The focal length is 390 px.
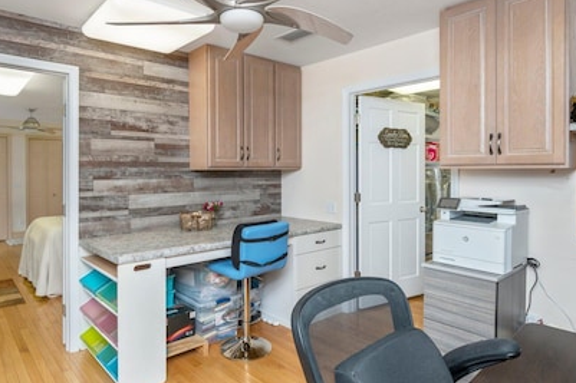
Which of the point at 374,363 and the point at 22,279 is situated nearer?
the point at 374,363

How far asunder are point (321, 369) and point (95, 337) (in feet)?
7.77

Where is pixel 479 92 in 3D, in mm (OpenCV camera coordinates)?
(1165, -616, 2403)

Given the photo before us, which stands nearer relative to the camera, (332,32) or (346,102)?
(332,32)

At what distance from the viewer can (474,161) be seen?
2.46 meters

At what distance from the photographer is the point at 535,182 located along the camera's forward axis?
2529 mm

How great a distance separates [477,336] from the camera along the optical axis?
236 cm

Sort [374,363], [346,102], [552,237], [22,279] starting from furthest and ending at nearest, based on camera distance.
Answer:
[22,279], [346,102], [552,237], [374,363]

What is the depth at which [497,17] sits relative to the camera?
2290 mm

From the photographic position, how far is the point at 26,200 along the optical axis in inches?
283

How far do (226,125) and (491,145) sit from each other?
6.56 ft

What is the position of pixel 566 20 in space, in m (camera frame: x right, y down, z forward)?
(1.47, -0.91, 2.07)

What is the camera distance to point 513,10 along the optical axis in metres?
2.23

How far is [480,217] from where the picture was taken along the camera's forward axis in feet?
8.16

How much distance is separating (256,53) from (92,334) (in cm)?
262

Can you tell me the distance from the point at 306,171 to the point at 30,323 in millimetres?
2828

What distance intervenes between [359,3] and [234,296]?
2.32 meters

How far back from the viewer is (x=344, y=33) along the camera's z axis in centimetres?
199

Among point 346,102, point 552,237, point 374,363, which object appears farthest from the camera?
point 346,102

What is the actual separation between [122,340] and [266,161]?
192 centimetres

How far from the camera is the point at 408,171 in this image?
13.0 feet

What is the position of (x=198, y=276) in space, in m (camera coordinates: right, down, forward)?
(-0.69, 0.64, 2.97)

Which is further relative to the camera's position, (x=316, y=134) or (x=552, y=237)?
(x=316, y=134)
